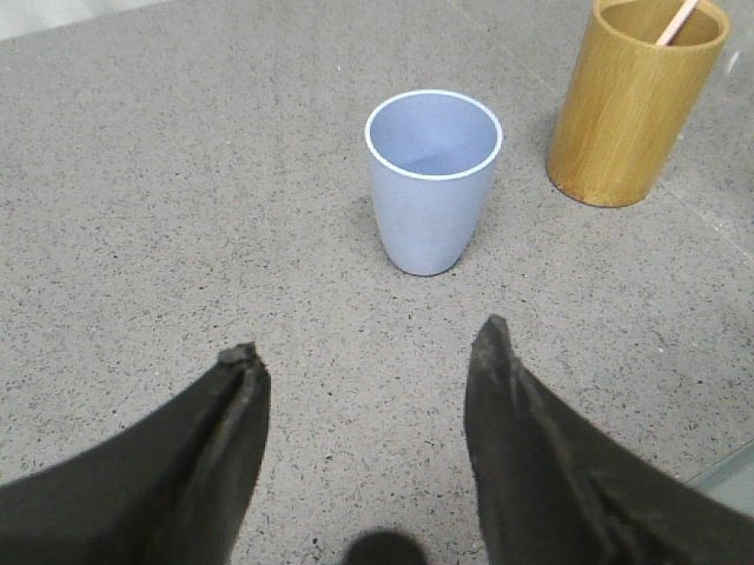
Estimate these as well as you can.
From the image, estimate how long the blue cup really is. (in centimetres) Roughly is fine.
approximately 11 centimeters

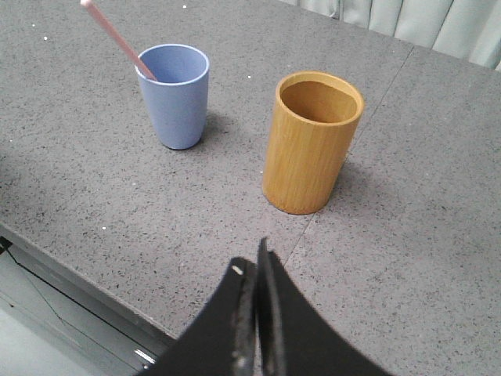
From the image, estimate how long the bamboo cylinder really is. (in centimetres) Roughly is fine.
approximately 15 centimeters

